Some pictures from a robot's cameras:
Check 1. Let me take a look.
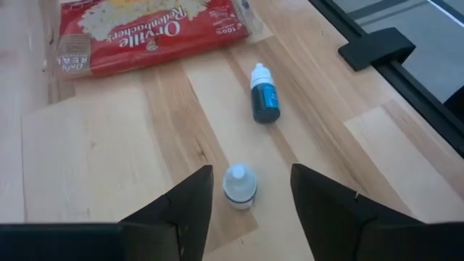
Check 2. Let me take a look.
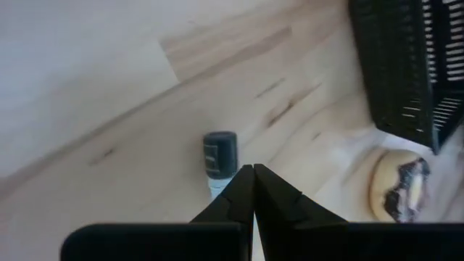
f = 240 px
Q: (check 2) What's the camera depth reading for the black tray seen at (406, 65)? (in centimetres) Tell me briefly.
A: I'd say 18.1 cm.
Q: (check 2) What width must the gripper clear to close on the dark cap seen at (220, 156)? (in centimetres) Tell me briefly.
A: 1.8 cm, roughly.
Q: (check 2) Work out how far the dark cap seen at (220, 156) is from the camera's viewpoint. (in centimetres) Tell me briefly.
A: The camera is 12.9 cm from the dark cap seen at (220, 156).
